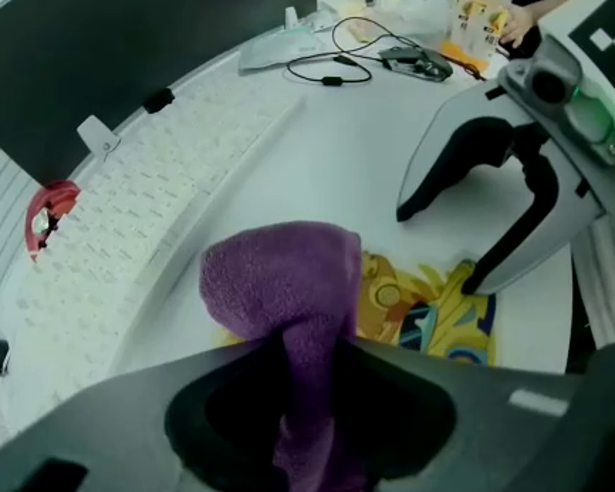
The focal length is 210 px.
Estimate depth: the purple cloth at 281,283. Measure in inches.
3.7
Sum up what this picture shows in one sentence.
A gripper in the foreground holds a purple cloth above a white table, with a second gripper at the right, a colorful yellow item beneath, and a black cable and small device farther back.
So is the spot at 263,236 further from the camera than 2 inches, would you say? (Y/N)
Y
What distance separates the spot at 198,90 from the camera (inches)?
7.7
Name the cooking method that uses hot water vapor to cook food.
Steaming
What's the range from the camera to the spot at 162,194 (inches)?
5.6
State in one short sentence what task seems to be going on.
A gripper is holding a cloth over a table, perhaps to wipe it or move the cloth.
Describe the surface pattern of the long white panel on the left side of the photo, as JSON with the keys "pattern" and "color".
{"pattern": "rows of small raised bumps", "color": "white"}
